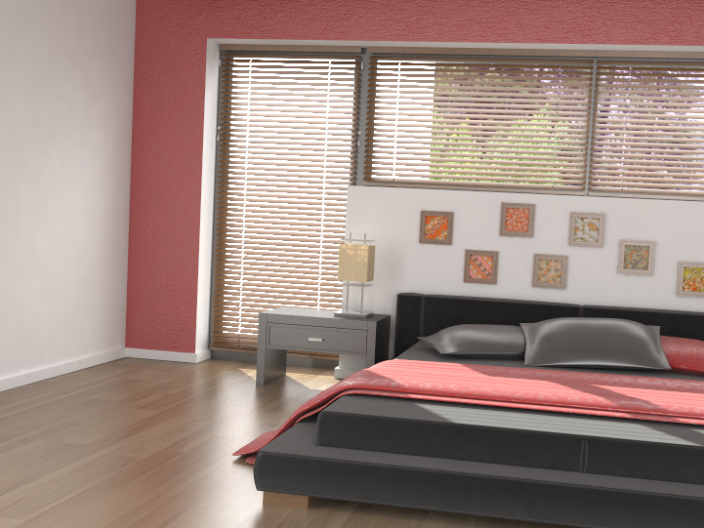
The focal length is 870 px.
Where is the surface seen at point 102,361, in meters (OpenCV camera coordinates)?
(-1.57, 0.62, 5.56)

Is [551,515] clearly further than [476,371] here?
No

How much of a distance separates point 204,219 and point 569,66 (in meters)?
2.53

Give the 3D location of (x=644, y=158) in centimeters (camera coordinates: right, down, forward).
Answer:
(180, -65, 524)

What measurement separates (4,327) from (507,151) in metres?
3.06

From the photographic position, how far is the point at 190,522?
2766mm

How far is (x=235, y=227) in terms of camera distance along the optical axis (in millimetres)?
5909

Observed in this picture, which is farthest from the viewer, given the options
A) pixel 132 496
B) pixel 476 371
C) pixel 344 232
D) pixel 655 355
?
pixel 344 232

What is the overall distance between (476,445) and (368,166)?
9.84ft

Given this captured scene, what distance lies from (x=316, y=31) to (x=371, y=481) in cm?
342

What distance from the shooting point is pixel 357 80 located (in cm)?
560

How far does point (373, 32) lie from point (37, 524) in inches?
144

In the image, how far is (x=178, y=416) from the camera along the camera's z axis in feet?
13.8

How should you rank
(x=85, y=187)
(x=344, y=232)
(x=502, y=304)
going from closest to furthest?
(x=502, y=304) → (x=85, y=187) → (x=344, y=232)

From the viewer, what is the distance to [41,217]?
4900 millimetres

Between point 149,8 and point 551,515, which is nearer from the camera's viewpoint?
point 551,515

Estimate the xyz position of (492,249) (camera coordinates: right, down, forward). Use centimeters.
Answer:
(84, -9, 515)

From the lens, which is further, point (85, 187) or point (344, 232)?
point (344, 232)

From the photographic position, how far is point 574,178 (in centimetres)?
528

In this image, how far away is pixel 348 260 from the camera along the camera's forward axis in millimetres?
5066

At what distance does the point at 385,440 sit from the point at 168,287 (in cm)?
313

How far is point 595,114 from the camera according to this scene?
5.24 metres

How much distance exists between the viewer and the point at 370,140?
5602mm
